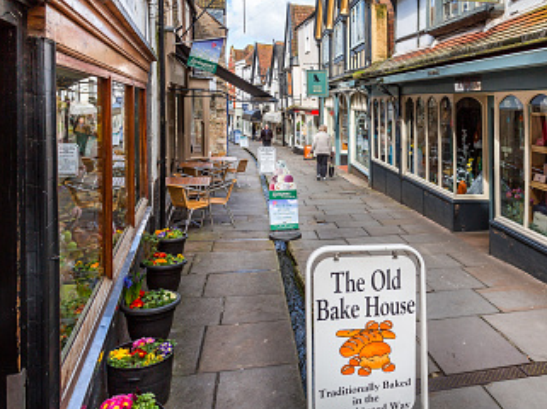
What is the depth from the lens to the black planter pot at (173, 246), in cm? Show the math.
Edge pixels: (157, 247), (185, 242)
Actual span parallel to the image plane ≈ 38.1 cm
Apparent span = √((185 - 157)² + (247 - 242)²) = 28 px
Focal length ≈ 550 px
Depth = focal length × actual span / apparent span = 550 × 38.1 / 28 = 748.4 cm
